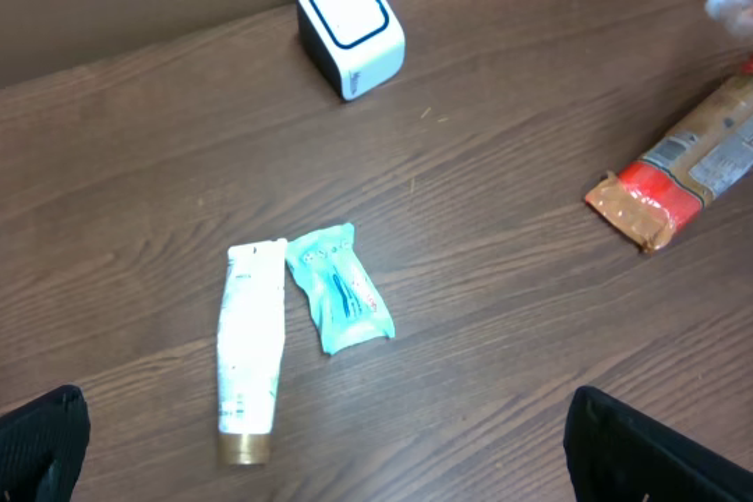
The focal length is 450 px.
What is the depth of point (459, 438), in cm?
44.5
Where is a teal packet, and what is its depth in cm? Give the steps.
Location: (350, 314)
Edge pixels: (315, 232), (360, 342)
Span in pixels = √((360 - 315)² + (342 - 232)²) = 119 px
True span ≈ 12.3 cm
Depth = focal length × true span / span in pixels = 450 × 12.3 / 119 = 46.5 cm
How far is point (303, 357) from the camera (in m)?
0.468
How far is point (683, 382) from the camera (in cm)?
45.7
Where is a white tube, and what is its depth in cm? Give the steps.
Location: (251, 318)
Edge pixels: (247, 464), (253, 245)
Span in pixels = √((253 - 247)² + (464 - 245)²) = 219 px
True span ≈ 21.3 cm
Depth = focal length × true span / span in pixels = 450 × 21.3 / 219 = 43.8 cm
